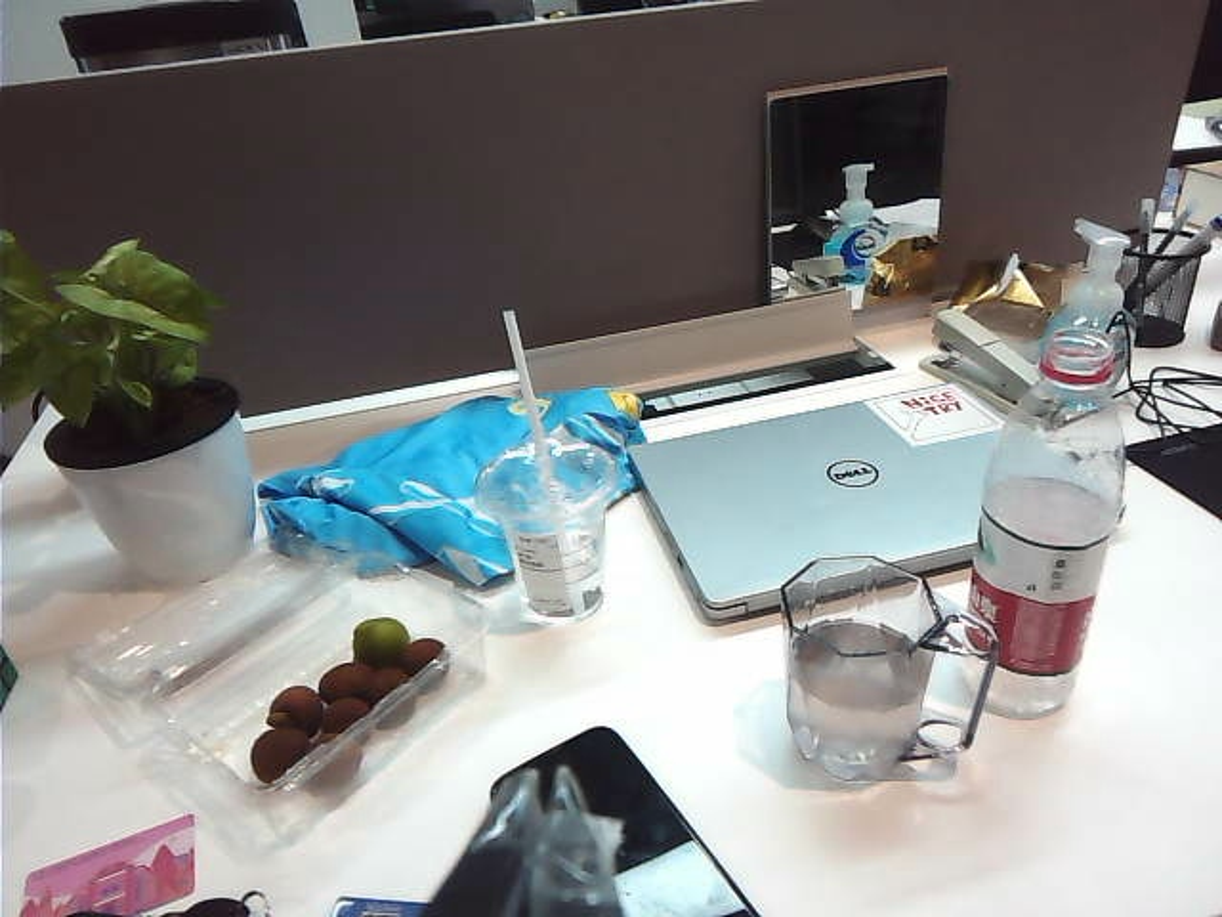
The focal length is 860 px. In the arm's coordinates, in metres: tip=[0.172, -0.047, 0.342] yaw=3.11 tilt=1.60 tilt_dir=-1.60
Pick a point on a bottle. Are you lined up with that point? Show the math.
Bottle: at (1049, 518)
Going straight down, the gripper lands: below the picture
Error right in the picture: about 0.201 m
Error up in the picture: about 0.311 m
Picture right, in the arm's axes = (cos(yaw), sin(yaw)) = (cos(3.11), sin(3.11)) = (-1.000, 0.032)
Picture up, in the arm's axes = (-sin(yaw), cos(yaw)) = (-0.032, -1.000)
Move = error right * picture right + error up * picture up = 0.201 * (-1.000, 0.032) + 0.311 * (-0.032, -1.000) = (-0.211, -0.305) m
Goal = tip + move = (0.172, -0.047) + (-0.211, -0.305) = (-0.039, -0.352) m
Length of the move = sqrt((-0.211)^2 + (-0.305)^2) = 0.371 m
Lined up (within 0.02 m)? 0.371 >= 0.02, so no
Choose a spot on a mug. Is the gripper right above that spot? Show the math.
Mug: at (869, 669)
Going straight down, the gripper lands: below the picture
Error right in the picture: about 0.103 m
Error up in the picture: about 0.264 m
Picture right, in the arm's axes = (cos(yaw), sin(yaw)) = (cos(3.11), sin(3.11)) = (-1.000, 0.032)
Picture up, in the arm's axes = (-sin(yaw), cos(yaw)) = (-0.032, -1.000)
Move = error right * picture right + error up * picture up = 0.103 * (-1.000, 0.032) + 0.264 * (-0.032, -1.000) = (-0.111, -0.261) m
Goal = tip + move = (0.172, -0.047) + (-0.111, -0.261) = (0.061, -0.308) m
Length of the move = sqrt((-0.111)^2 + (-0.261)^2) = 0.284 m
Lined up (within 0.02 m)? 0.284 >= 0.02, so no
